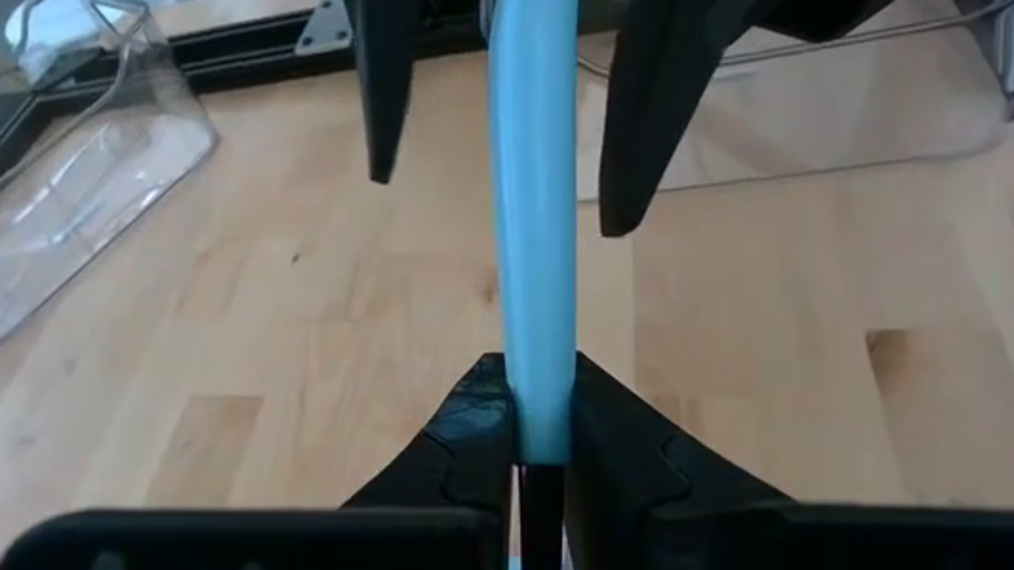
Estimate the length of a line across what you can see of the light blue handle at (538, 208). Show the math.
Physical size ≈ 1.3 cm
Edges: (497, 208), (575, 209)
Apparent size = sqrt((575 - 497)^2 + (209 - 208)^2) = 78 px
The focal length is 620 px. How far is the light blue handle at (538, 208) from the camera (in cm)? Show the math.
Distance = focal length * physical size / apparent size = 620 * 1.3 / 78 = 10.3 cm
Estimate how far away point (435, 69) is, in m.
0.47
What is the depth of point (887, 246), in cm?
27.9
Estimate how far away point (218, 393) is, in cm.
33.4
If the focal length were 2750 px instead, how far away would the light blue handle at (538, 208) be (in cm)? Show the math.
Distance = focal length * physical size / apparent size = 2750 * 1.3 / 78 = 45.8 cm
